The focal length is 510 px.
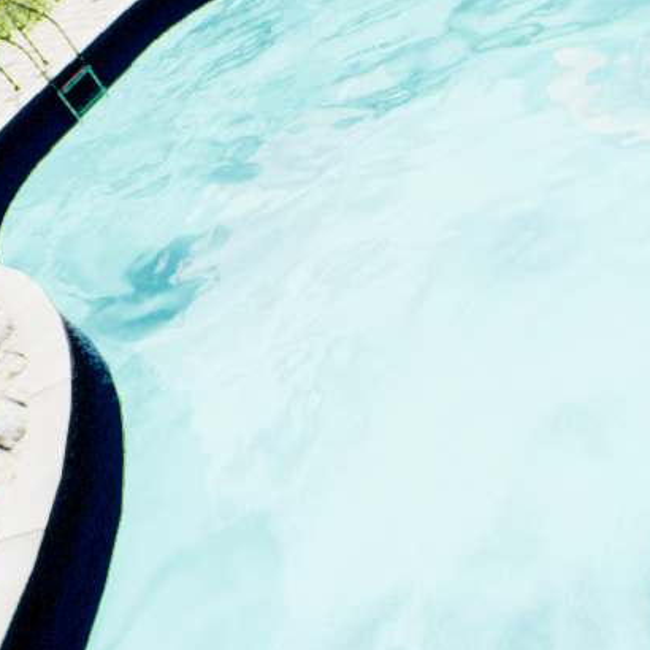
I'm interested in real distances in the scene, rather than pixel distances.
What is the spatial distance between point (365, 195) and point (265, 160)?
7.48 feet

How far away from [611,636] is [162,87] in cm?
951

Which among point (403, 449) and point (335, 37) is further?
point (335, 37)

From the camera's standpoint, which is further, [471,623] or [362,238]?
[362,238]

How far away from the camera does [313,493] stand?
515cm

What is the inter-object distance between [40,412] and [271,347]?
321 cm

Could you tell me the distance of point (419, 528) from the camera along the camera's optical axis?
4686 mm

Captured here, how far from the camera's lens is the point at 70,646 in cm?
303

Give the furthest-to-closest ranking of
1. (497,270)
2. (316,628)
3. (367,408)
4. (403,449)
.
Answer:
(497,270), (367,408), (403,449), (316,628)

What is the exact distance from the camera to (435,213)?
21.8 ft

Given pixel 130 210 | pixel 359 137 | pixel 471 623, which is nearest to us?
pixel 471 623

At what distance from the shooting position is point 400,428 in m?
5.22

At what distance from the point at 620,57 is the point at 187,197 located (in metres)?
6.91

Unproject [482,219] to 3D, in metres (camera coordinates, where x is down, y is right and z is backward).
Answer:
(-1.34, 1.97, -6.33)

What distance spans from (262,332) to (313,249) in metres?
1.40

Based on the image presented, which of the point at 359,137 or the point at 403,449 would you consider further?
the point at 359,137

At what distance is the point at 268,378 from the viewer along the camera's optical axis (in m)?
6.05

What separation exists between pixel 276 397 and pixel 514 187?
157 inches

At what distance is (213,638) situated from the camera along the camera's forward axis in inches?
174

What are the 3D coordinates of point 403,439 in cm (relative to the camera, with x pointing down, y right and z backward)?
(110, 77, -515)

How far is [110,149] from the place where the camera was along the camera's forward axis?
778 cm

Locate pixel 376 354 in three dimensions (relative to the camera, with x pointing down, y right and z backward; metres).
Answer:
(0.31, 0.57, -5.77)

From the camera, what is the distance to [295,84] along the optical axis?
9657mm
